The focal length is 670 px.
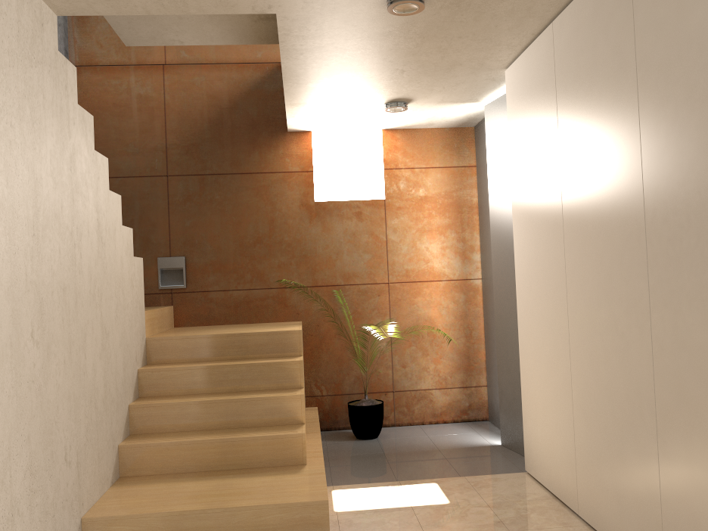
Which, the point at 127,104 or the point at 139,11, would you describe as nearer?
the point at 139,11

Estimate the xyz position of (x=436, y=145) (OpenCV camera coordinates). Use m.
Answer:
(0.71, -1.03, 5.75)

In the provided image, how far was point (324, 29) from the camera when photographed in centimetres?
338

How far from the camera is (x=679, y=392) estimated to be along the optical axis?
236 cm

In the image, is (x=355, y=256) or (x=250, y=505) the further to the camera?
(x=355, y=256)

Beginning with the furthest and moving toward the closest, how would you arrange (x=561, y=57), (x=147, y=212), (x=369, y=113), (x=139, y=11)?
(x=147, y=212)
(x=369, y=113)
(x=561, y=57)
(x=139, y=11)

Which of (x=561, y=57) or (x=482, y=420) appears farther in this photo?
(x=482, y=420)

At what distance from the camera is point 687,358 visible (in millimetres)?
2307

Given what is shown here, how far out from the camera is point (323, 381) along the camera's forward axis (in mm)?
5626

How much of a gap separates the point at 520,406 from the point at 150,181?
3416 millimetres

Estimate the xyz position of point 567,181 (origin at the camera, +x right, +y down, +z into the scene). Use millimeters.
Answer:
(1044, -412, 3265)

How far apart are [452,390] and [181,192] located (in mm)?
2820

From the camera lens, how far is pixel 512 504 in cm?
355

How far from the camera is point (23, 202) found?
2624mm

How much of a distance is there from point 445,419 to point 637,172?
354cm

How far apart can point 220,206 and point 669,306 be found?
3954 millimetres

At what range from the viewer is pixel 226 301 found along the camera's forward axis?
558cm

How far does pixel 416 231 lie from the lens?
572 cm

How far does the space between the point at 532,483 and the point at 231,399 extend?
6.04ft

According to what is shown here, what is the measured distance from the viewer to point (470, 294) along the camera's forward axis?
5.74 metres

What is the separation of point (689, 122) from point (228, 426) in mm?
3022

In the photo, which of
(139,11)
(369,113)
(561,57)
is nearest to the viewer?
(139,11)

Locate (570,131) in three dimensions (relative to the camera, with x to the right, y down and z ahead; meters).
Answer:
(1.04, -0.64, 3.20)
